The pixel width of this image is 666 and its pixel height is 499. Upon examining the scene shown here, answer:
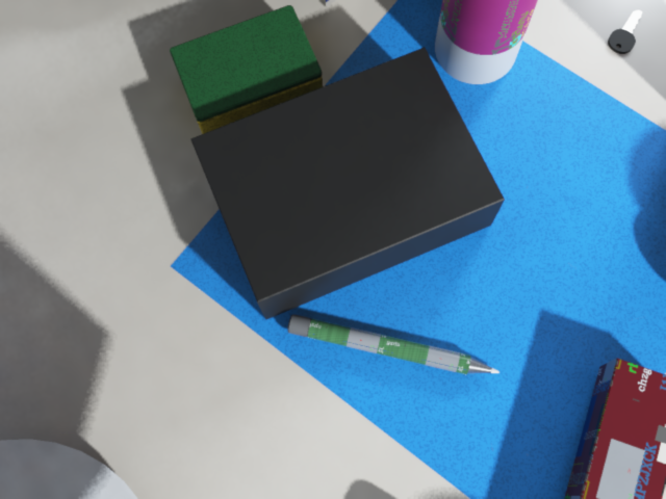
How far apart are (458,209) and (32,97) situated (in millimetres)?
321

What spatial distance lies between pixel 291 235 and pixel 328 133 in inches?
2.83

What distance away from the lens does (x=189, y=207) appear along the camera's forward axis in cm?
55.1

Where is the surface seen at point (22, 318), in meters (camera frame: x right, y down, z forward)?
(-0.207, 0.046, 0.530)

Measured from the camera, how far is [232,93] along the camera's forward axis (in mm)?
538

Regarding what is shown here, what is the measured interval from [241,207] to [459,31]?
0.18 m

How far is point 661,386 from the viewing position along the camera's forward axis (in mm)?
472

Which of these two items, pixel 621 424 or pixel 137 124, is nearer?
pixel 621 424

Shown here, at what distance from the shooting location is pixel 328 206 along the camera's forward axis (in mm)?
493

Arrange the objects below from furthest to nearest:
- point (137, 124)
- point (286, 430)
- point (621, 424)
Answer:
point (137, 124) > point (286, 430) > point (621, 424)

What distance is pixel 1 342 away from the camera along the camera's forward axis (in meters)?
0.53

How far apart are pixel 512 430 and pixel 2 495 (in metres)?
0.32

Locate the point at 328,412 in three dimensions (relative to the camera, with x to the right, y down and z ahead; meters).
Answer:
(-0.003, 0.104, 0.508)

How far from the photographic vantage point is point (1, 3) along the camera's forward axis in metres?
0.60

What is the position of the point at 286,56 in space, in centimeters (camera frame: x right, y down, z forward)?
(-3.2, -13.2, 54.5)

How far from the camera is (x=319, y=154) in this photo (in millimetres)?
503

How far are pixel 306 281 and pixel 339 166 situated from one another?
77 mm

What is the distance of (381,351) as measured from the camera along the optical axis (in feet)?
1.67

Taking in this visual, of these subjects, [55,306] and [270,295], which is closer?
[270,295]

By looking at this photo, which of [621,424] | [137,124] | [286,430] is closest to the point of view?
[621,424]

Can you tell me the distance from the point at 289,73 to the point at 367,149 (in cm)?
8.5

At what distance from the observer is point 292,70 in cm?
54.2
